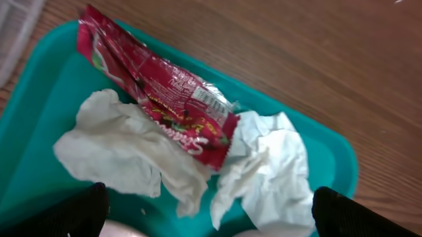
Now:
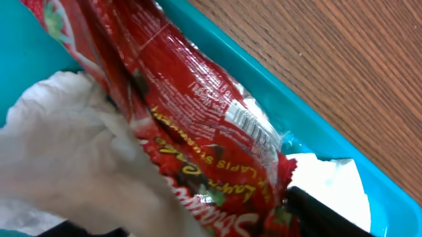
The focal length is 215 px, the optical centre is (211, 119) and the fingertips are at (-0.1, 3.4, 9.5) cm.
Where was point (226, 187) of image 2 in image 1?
[187, 126]
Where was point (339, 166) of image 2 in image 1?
[276, 117]
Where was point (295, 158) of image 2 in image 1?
[240, 114]
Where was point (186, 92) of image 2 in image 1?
[167, 85]
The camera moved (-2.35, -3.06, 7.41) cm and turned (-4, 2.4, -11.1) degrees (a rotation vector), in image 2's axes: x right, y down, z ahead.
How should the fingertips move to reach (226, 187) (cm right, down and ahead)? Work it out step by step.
In image 1: (187, 126)
Lens distortion: small
With the camera's turn undone = (187, 126) rotated by (4, -2.4, 11.1) degrees = (178, 105)
Disparity in y = 105 − 187 = -82 px
Pixels from centre = 105 − 119 = -14 px
Depth = (focal length × move down − pixels from centre × move ahead) / disparity = (215 × (-3.06) − (-14) × 7.41) / (-82) = (-657.9 − (-103.74)) / (-82) = -554.16 / (-82) = 6.8 cm
Right of the camera = (x − centre x) × depth / focal length = (226 − 211) × 6.8 / 215 = 0.5 cm
Down from the camera = (y − centre y) × depth / focal length = (187 − 119) × 6.8 / 215 = 2.2 cm
Offset = (right, down, depth) − fingertips = (0.5, 2.2, 6.8) − (-0.1, 3.4, 9.5) = (0.6, -1.2, -2.7) cm
Would closing now pinch that exact spot? no
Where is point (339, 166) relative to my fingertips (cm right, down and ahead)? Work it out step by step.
In image 1: (276, 117)
Lens distortion: small
With the camera's turn undone = (276, 117) rotated by (4, -2.4, 11.1) degrees = (267, 114)
Disparity in x = 267 − 339 = -72 px
Pixels from centre = 267 − 211 = 56 px
Depth = (focal length × move right − pixels from centre × move ahead) / disparity = (215 × (-2.35) − 56 × 7.41) / (-72) = (-505.25 − 414.96) / (-72) = -920.21 / (-72) = 12.8 cm
Right of the camera = (x − centre x) × depth / focal length = (339 − 211) × 12.8 / 215 = 7.6 cm
Down from the camera = (y − centre y) × depth / focal length = (166 − 119) × 12.8 / 215 = 2.8 cm
Offset = (right, down, depth) − fingertips = (7.6, 2.8, 12.8) − (-0.1, 3.4, 9.5) = (7.7, -0.6, 3.3) cm
Would closing now pinch that exact spot? no
